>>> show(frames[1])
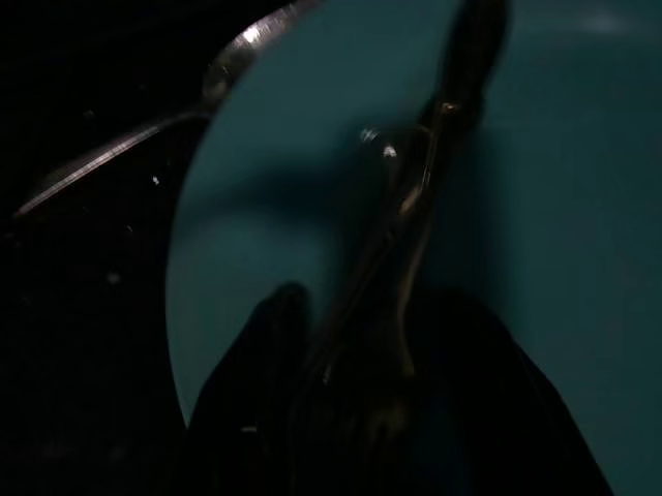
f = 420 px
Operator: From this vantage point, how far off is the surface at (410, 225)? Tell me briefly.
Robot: About 3.9 inches.
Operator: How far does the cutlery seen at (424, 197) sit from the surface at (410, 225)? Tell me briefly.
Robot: It comes to 0.3 inches.
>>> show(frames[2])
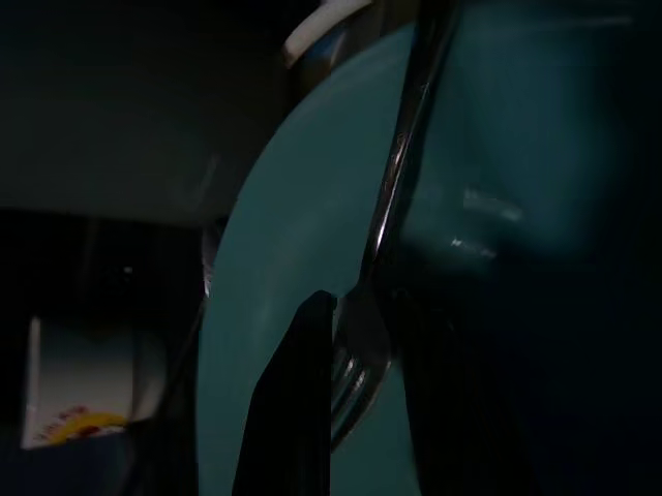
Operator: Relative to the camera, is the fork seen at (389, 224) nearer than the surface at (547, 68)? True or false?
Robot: False
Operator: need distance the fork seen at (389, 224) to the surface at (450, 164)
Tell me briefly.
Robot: ~0.9 inches
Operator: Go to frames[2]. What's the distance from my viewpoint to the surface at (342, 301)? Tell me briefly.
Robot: Around 4.2 inches.
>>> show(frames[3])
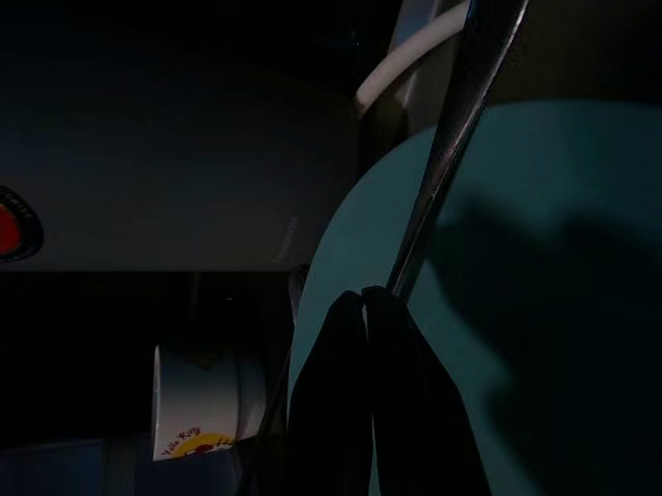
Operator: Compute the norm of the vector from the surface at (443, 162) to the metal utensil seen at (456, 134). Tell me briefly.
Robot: approx 0.4 inches
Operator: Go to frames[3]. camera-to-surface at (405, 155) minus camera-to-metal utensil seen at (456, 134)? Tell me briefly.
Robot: Roughly 1.3 inches farther from the camera.
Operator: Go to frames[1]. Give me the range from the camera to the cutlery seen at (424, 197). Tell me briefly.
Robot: It's roughly 4.0 inches from the lens.
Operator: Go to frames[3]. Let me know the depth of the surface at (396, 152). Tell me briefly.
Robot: Roughly 6.1 inches.
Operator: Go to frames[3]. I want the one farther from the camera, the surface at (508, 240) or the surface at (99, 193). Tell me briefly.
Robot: The surface at (99, 193) is more distant.
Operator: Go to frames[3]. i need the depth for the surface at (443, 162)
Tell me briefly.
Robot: Looks like 4.8 inches.
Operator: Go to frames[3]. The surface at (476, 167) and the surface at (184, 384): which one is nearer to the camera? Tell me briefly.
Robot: Looks like the surface at (476, 167).
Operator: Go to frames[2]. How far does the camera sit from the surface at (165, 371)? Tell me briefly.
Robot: Roughly 10.8 inches.
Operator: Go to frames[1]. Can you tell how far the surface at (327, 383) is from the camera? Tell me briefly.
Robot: The surface at (327, 383) sits about 3.5 inches away.
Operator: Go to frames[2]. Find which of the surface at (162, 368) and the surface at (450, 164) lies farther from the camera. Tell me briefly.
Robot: Probably the surface at (162, 368).
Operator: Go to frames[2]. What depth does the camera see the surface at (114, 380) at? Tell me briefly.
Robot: Estimated at 10.1 inches.
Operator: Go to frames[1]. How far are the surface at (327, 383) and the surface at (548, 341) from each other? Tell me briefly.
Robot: Close to 2.3 inches.
